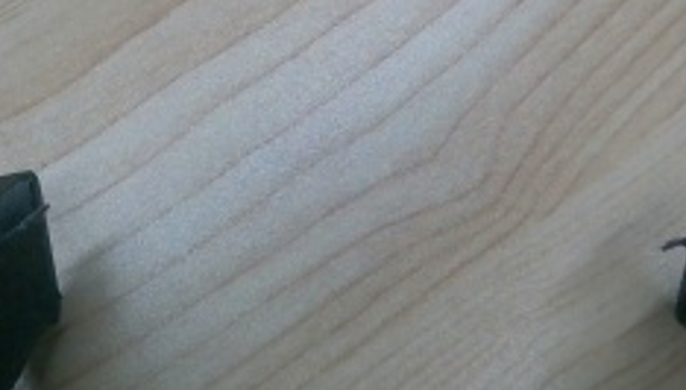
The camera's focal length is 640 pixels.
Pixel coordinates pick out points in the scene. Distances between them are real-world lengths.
<question>From pixel x=159, y=92, how far is pixel x=13, y=329? A rough figure will do.</question>
<answer>5 centimeters</answer>
<question>the depth at pixel x=159, y=92? A rough figure will do.</question>
<answer>11 centimeters</answer>
<question>Please tell me the depth of pixel x=403, y=376 as seen from the camera. A rough figure will do.</question>
<answer>9 centimeters</answer>
<question>quick check: pixel x=379, y=4 or pixel x=136, y=376 closer to cam?</question>
<answer>Pixel x=136, y=376</answer>
<question>please estimate depth for pixel x=107, y=45
A rough figure will do.</question>
<answer>11 centimeters</answer>
<question>I want to know how far pixel x=136, y=376 is from pixel x=455, y=19. A rough figure will do.</question>
<answer>8 centimeters</answer>
<question>In this image, which is closer: pixel x=455, y=19 or pixel x=13, y=329?</question>
<answer>Pixel x=13, y=329</answer>
<question>Distance, pixel x=107, y=45 to pixel x=379, y=4? A rough figure will do.</question>
<answer>5 centimeters</answer>
